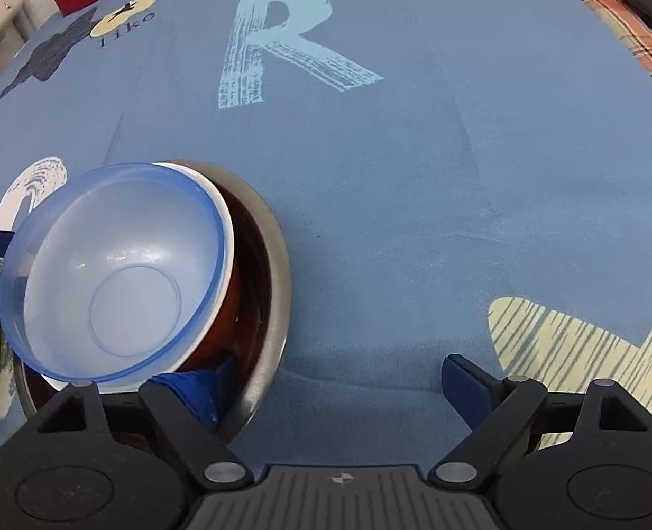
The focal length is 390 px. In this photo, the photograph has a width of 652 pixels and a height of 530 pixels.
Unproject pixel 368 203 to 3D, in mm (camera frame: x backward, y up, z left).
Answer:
(-201, 32, -22)

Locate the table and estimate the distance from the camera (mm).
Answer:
[424, 192], 199 mm

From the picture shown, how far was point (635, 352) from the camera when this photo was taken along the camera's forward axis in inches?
5.61

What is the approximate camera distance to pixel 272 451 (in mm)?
154

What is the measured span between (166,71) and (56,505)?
0.34m

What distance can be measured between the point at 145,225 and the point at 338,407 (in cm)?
10.8

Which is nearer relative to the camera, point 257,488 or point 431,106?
point 257,488

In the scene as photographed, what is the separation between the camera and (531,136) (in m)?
0.20

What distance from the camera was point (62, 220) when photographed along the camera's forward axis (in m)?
0.14

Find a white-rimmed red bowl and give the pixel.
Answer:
(228, 298)

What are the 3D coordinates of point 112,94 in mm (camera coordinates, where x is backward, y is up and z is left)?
(-302, 156, 199)

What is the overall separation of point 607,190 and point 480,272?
0.327ft

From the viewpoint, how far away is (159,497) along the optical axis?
4.9cm

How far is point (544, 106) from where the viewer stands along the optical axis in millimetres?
214

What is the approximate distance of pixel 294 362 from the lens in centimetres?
17.1

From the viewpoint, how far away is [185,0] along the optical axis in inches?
15.00

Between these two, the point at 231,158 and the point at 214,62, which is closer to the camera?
the point at 231,158

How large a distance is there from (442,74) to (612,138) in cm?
12.3

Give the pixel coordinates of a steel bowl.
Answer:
(275, 286)

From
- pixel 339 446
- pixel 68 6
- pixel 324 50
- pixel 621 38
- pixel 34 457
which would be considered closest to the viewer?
pixel 34 457
